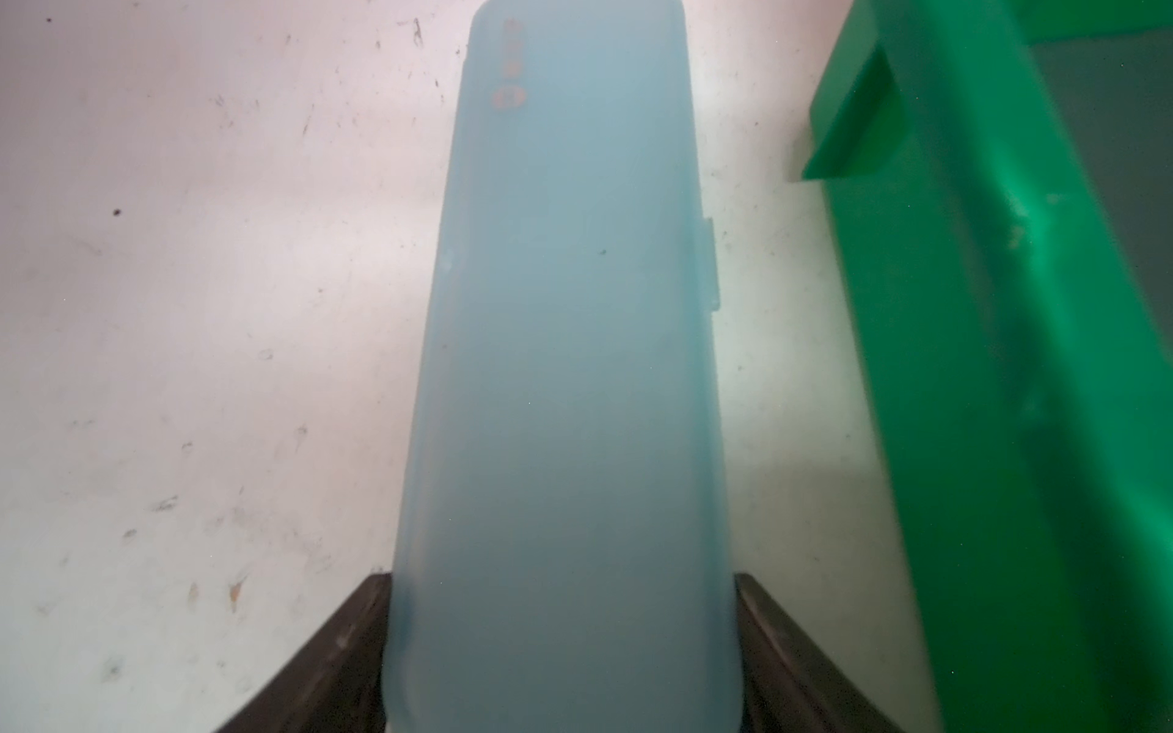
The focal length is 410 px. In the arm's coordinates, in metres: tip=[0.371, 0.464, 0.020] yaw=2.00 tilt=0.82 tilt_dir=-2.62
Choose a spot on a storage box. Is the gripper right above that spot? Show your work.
Storage box: pixel (990, 286)
Going straight down, the gripper lands at: (578, 595)
Offset right in the image ≈ 0.066 m
Offset up in the image ≈ 0.047 m
Image right, in the arm's axes = (cos(yaw), sin(yaw)) = (cos(2.00), sin(2.00)) = (-0.416, 0.909)
Image up, in the arm's axes = (-sin(yaw), cos(yaw)) = (-0.909, -0.416)
Move = offset right * image right + offset up * image up = 0.066 * (-0.416, 0.909) + 0.047 * (-0.909, -0.416) = (-0.070, 0.040) m
Target = tip + move = (0.371, 0.464) + (-0.070, 0.040) = (0.301, 0.504) m
Distance to move = sqrt((-0.070)^2 + 0.040^2) = 0.081 m
Lined up (within 0.02 m)? 0.081 >= 0.02, so no
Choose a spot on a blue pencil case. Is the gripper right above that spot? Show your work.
Blue pencil case: pixel (558, 318)
Going straight down, the gripper lands at: (578, 595)
Offset right in the image ≈ -0.005 m
Offset up in the image ≈ 0.067 m
Image right, in the arm's axes = (cos(yaw), sin(yaw)) = (cos(2.00), sin(2.00)) = (-0.416, 0.909)
Image up, in the arm's axes = (-sin(yaw), cos(yaw)) = (-0.909, -0.416)
Move = offset right * image right + offset up * image up = -0.005 * (-0.416, 0.909) + 0.067 * (-0.909, -0.416) = (-0.059, -0.032) m
Target = tip + move = (0.371, 0.464) + (-0.059, -0.032) = (0.312, 0.432) m
Distance to move = sqrt((-0.059)^2 + (-0.032)^2) = 0.067 m
Lined up (within 0.02 m)? 0.067 >= 0.02, so no
